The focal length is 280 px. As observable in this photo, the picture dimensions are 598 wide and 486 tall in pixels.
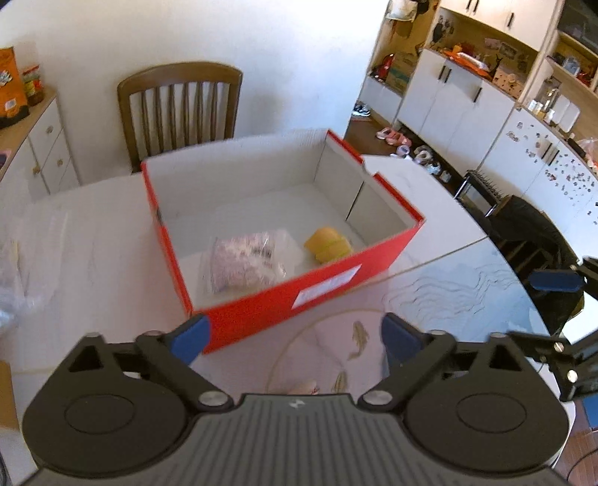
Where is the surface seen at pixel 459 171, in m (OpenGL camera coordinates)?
(1.358, 0.638, -1.973)

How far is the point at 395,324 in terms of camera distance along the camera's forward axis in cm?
11.9

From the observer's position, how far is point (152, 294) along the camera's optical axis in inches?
11.93

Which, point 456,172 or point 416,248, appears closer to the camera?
point 416,248

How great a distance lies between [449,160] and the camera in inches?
80.35

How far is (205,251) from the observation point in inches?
14.03

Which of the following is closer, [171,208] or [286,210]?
[171,208]

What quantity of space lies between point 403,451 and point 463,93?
2.449 metres

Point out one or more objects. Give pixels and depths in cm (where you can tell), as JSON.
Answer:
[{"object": "red cardboard box", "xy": [299, 295]}, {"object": "wooden chair", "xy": [179, 108], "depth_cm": 91.7}]

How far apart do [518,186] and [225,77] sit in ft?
6.474

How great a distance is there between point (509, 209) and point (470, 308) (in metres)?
0.535

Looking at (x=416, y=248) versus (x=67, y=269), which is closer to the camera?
(x=67, y=269)

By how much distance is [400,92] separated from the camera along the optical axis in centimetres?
226.9

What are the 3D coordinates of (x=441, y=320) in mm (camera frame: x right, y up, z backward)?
(213, -105, -363)

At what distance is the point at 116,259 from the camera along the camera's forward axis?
31.8cm

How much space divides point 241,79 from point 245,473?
42.21 inches

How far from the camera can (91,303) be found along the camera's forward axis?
0.893 feet

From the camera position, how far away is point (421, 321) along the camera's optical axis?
1.164 feet
